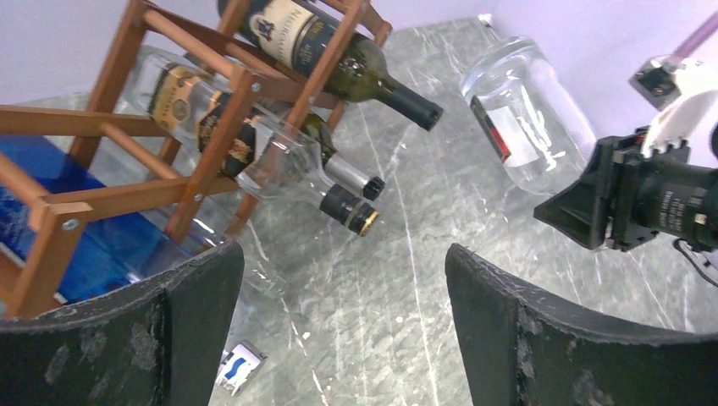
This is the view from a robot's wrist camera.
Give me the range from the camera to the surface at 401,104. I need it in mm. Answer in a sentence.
The surface at 401,104 sits 402mm from the camera.
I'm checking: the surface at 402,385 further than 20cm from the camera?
yes
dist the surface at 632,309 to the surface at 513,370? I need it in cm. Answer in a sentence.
distance from the surface at 632,309 to the surface at 513,370 is roughly 54.6cm
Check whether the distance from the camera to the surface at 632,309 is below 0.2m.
no
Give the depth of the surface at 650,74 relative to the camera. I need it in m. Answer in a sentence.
From the viewpoint of this photo, the surface at 650,74 is 0.272m away.
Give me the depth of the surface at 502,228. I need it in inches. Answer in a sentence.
Relative to the camera, the surface at 502,228 sits at a depth of 20.8in.
